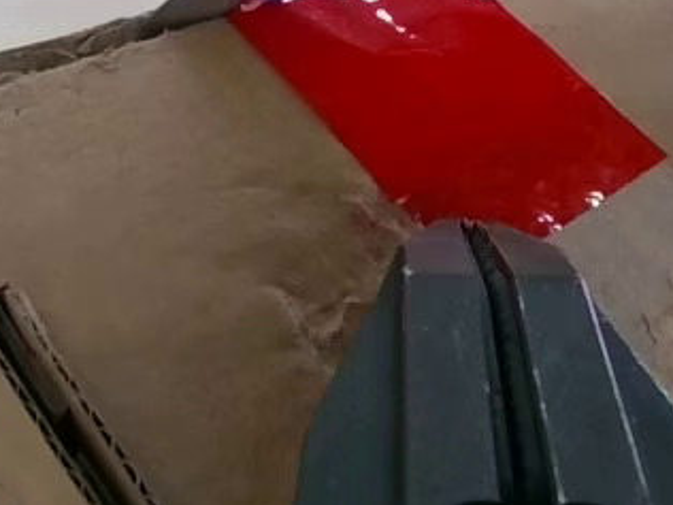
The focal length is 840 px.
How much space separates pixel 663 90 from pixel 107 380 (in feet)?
0.35

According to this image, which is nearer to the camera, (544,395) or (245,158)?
(544,395)

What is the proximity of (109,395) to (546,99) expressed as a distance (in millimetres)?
82

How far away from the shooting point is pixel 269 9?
132mm

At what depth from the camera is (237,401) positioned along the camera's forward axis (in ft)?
0.30

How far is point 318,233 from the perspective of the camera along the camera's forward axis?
107 millimetres

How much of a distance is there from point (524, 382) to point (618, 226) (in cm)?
6.1

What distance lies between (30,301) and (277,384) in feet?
0.09

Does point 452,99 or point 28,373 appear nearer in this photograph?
point 28,373

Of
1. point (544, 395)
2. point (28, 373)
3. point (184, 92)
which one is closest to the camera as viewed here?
point (544, 395)

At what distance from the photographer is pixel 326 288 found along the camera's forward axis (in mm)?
103

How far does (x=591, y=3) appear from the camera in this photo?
0.15m

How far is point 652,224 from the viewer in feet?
0.40

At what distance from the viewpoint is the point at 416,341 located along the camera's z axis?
7.3 centimetres

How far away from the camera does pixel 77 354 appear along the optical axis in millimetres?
91

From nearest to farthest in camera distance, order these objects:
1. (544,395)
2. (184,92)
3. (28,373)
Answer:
(544,395), (28,373), (184,92)

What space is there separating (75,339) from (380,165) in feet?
0.15

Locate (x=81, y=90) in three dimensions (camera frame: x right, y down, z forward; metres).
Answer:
(-0.034, -0.022, 0.114)

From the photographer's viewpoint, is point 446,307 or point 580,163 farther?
point 580,163

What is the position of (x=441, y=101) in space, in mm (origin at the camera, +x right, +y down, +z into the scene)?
(16, -23, 127)

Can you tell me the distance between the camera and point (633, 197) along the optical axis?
12.4cm

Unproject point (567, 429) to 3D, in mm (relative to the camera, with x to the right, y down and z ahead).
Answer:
(17, 13, 62)

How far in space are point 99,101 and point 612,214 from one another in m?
0.07
